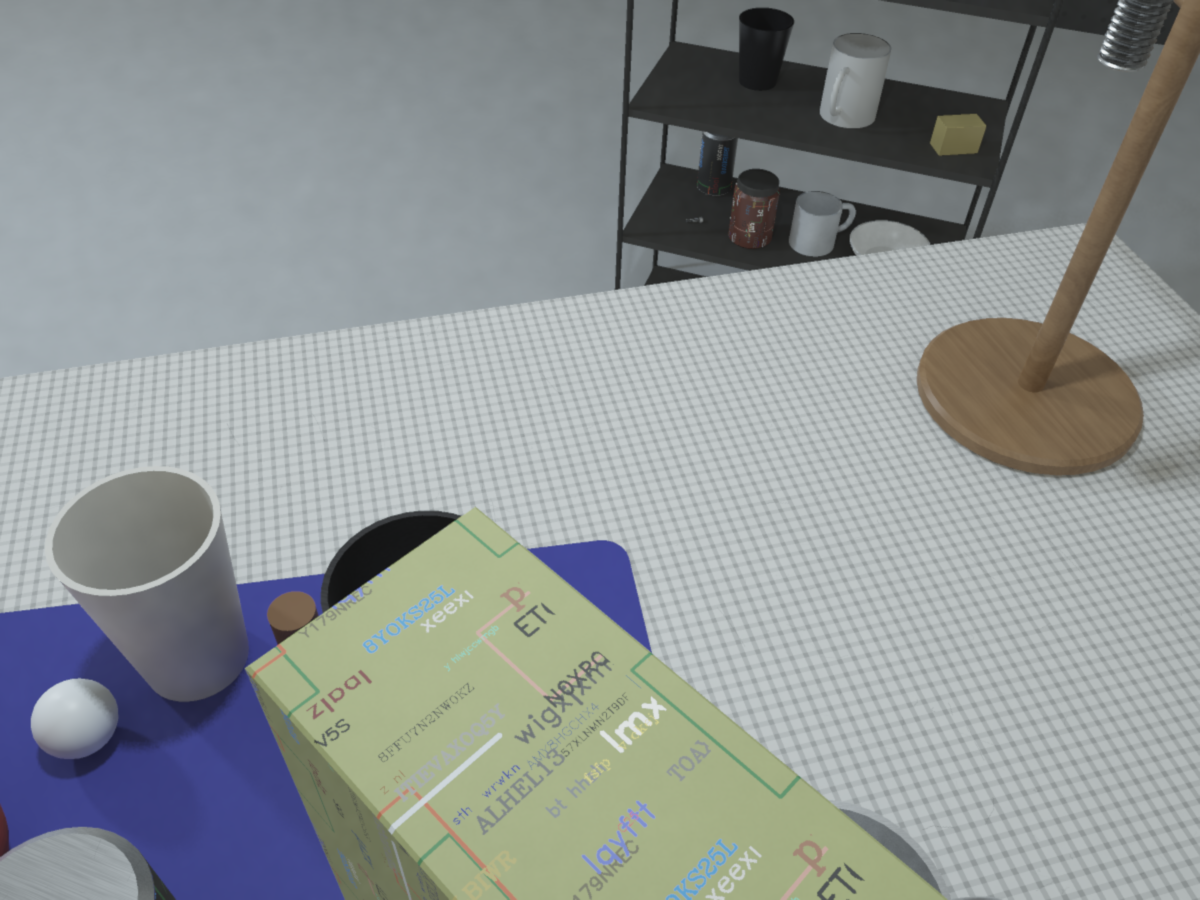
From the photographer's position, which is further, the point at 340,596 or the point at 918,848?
the point at 340,596

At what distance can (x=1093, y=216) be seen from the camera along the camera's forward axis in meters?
0.584

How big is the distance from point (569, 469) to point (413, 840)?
468mm

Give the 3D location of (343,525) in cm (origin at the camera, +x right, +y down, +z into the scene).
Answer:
(-15.2, 4.5, 60.1)

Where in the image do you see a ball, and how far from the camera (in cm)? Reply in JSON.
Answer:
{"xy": [74, 718], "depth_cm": 47.4}

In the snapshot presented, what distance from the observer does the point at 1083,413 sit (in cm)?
66.2

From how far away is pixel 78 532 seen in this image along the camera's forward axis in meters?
0.472

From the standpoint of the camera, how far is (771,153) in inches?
98.81

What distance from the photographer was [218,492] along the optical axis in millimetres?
616

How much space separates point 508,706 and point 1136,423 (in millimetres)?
596

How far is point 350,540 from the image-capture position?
45.9cm

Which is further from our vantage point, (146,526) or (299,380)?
(299,380)

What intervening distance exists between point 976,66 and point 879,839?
290.6 centimetres

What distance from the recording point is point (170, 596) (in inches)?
17.59

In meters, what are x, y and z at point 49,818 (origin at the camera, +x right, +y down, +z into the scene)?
(-0.258, 0.173, 0.475)

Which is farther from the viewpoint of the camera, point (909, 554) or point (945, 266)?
point (945, 266)

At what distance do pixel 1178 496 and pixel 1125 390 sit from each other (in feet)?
0.272

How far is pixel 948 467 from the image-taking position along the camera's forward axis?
0.645 meters
